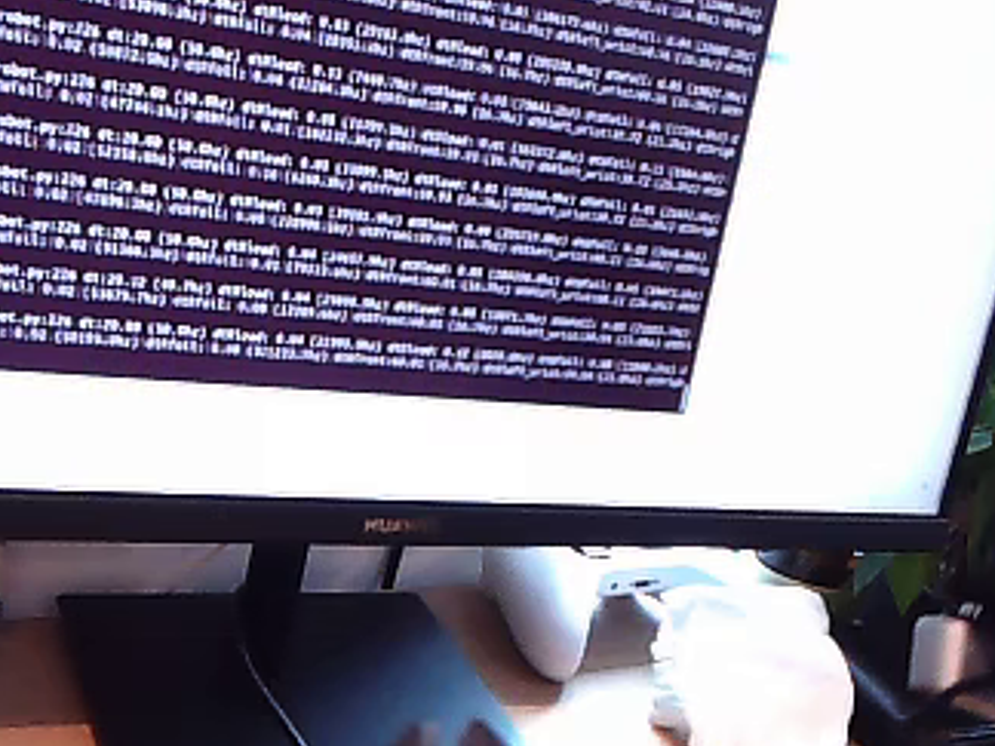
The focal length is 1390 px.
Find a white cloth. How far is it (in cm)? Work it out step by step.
Pixel: (750, 673)
Edge pixels: (655, 706), (851, 701)
Apparent span = sqrt((851 - 655)**2 + (706 - 701)**2) = 196 px
True span ~ 9.2 cm
Depth = focal length * true span / apparent span = 1390 * 9.2 / 196 = 65.2 cm
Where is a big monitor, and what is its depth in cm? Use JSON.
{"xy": [210, 124], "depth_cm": 45.9}
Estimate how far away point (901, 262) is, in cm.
58.5
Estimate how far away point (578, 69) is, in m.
0.499
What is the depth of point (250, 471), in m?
0.506
